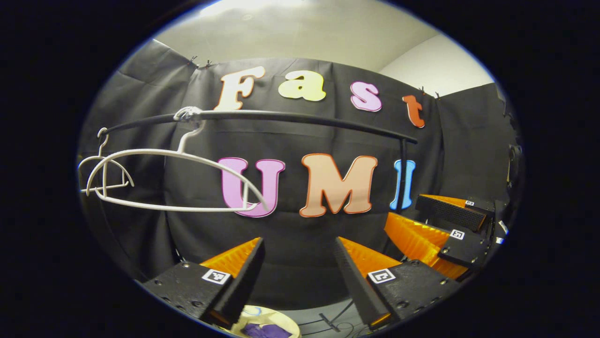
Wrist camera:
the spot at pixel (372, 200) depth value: 61.6 centimeters.
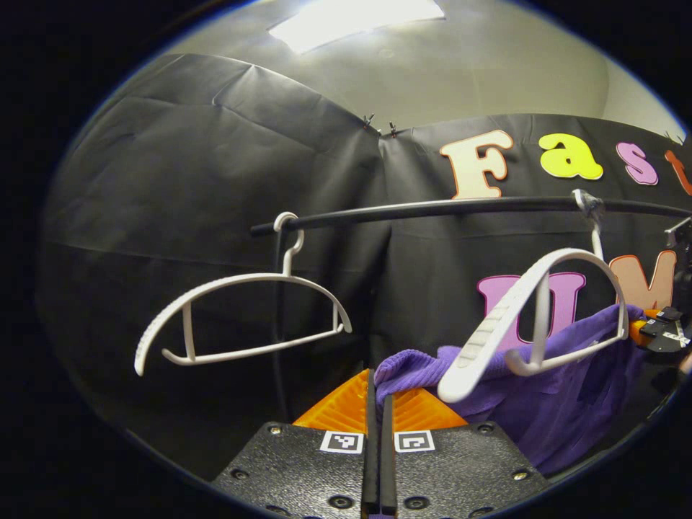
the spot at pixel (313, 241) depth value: 54.0 centimeters.
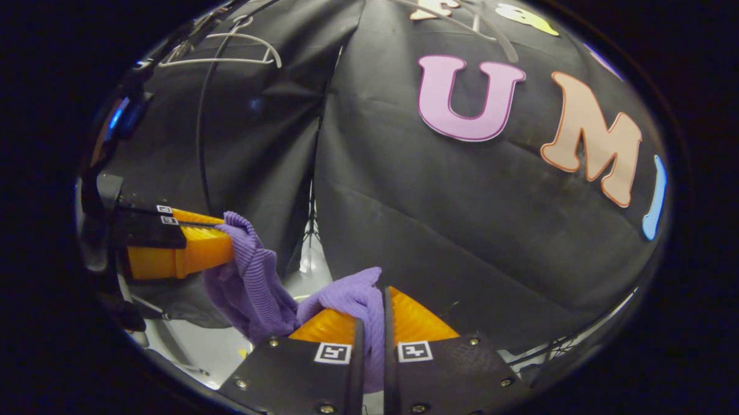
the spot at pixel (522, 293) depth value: 38.6 centimeters.
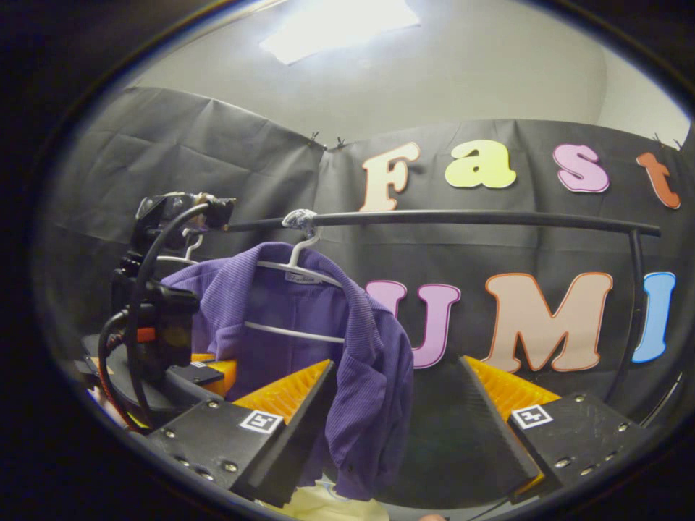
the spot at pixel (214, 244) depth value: 71.0 centimeters.
